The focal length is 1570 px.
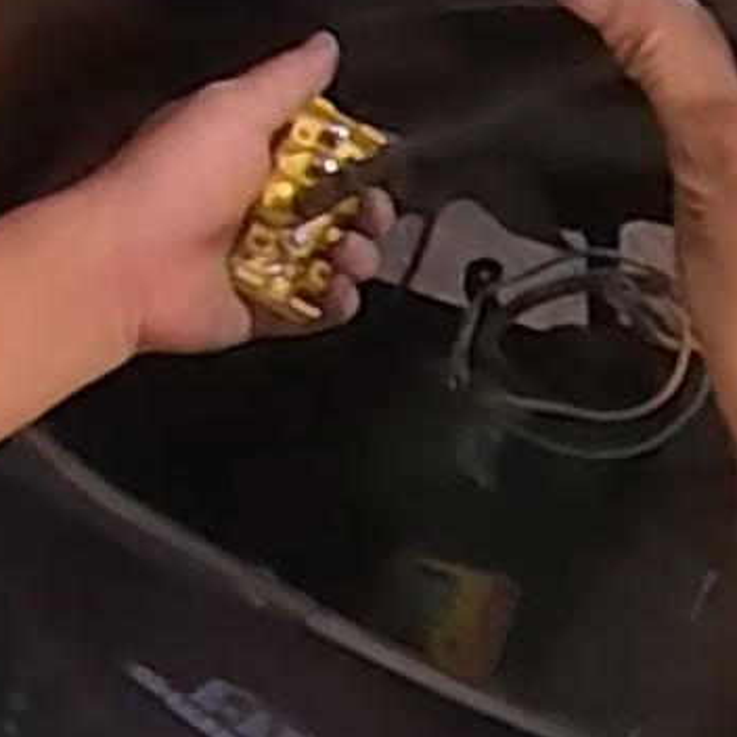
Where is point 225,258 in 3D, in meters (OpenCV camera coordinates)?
(-0.051, -0.039, 0.556)

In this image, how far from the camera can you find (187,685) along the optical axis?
0.565 m

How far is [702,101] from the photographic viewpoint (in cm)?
36.4

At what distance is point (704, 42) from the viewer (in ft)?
1.198

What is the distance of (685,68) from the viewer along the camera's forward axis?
0.366 m

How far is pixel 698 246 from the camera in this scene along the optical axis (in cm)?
36.5

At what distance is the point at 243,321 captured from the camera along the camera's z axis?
1.870 ft

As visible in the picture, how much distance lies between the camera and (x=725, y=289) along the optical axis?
1.183 feet

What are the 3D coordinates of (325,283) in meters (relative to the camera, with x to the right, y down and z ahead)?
(-0.016, -0.031, 0.572)

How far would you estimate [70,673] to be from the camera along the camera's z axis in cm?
74.0

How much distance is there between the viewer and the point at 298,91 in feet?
1.841

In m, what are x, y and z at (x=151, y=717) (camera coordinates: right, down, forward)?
(-0.080, 0.127, 0.587)
